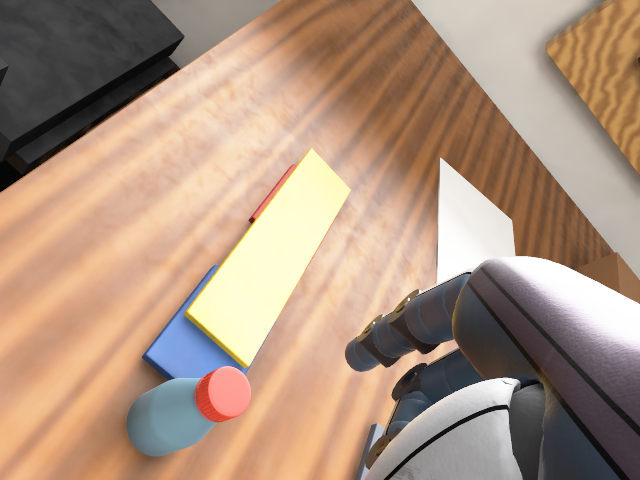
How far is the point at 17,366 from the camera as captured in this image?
45.4cm

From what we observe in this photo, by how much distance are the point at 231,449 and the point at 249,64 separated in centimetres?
56.7

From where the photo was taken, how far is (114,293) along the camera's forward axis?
0.538m

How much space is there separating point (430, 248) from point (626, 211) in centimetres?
100.3

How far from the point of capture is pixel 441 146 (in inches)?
45.89

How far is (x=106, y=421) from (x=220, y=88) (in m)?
0.479

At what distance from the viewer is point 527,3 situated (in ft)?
4.586

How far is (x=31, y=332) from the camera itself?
0.472 m

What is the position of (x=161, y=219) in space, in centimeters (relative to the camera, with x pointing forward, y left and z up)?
(61.2, 17.9, 2.3)

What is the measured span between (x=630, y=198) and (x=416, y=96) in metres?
0.851

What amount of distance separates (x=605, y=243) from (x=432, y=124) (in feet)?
2.618

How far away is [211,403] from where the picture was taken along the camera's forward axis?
1.348 feet

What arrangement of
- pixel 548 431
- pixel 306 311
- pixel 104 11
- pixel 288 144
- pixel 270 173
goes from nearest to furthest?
pixel 548 431 < pixel 306 311 < pixel 270 173 < pixel 288 144 < pixel 104 11

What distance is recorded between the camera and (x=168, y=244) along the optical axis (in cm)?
60.4

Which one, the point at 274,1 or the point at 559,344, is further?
the point at 274,1

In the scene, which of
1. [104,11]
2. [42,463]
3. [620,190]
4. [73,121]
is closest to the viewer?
[42,463]

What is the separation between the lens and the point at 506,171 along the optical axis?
1348 mm

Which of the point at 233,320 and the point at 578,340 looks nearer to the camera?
the point at 578,340

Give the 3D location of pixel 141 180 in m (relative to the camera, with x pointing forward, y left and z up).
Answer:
(0.616, 0.203, 0.068)

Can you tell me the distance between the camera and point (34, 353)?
0.467m

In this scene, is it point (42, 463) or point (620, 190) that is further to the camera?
point (620, 190)

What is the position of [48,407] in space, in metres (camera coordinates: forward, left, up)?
(0.456, 0.229, -0.141)

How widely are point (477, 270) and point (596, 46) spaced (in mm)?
1458
